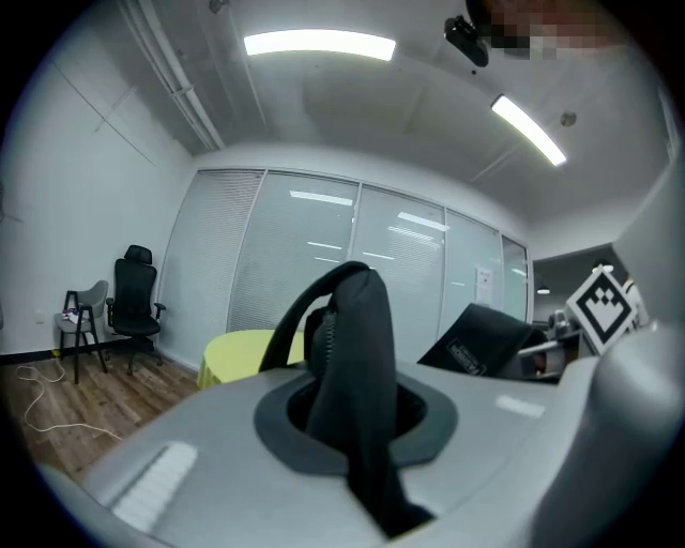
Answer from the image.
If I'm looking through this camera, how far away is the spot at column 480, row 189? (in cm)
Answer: 201.4 centimeters
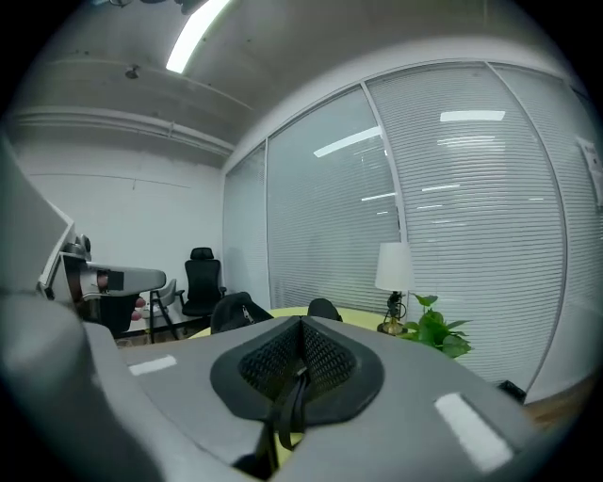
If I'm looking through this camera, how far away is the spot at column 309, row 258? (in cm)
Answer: 104.6 centimeters
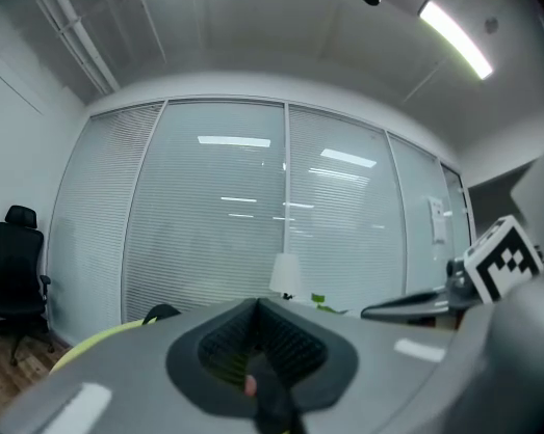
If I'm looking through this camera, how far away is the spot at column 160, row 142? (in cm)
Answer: 100.0 centimeters
